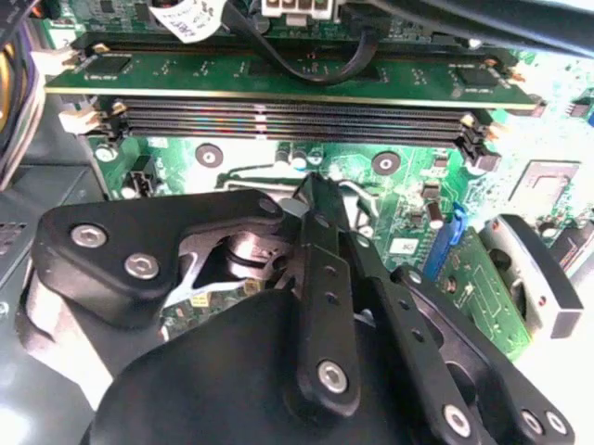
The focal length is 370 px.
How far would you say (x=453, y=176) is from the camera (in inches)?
6.43

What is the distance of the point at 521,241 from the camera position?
0.441 ft

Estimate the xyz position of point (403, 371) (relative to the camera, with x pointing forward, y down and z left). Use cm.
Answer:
(7.4, 3.1, -2.2)

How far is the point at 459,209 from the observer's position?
156 mm

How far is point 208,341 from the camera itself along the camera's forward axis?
68 millimetres

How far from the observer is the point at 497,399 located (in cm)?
8.6

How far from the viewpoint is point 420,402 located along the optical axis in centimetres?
6.6

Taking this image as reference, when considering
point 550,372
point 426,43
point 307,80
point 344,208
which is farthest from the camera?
point 550,372

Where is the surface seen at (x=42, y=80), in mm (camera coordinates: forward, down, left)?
(134, -52, 94)

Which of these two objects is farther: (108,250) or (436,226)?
(436,226)

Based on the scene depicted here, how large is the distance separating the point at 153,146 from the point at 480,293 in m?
0.15

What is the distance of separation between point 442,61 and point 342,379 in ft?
0.35

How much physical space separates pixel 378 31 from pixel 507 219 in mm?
93

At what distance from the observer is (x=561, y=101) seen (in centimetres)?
13.8

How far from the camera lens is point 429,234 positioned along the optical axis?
0.617ft

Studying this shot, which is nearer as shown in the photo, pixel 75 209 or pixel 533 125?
pixel 75 209

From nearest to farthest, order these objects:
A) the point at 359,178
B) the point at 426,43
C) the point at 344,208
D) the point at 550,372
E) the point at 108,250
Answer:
1. the point at 108,250
2. the point at 426,43
3. the point at 344,208
4. the point at 359,178
5. the point at 550,372

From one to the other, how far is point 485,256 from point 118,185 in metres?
0.16

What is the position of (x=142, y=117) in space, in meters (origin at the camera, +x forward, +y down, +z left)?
(0.140, -0.040, 0.059)

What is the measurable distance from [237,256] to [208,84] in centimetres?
5.0

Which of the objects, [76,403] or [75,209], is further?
[76,403]

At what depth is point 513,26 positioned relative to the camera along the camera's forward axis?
2.39 inches

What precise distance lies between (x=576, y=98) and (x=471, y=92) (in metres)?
0.06
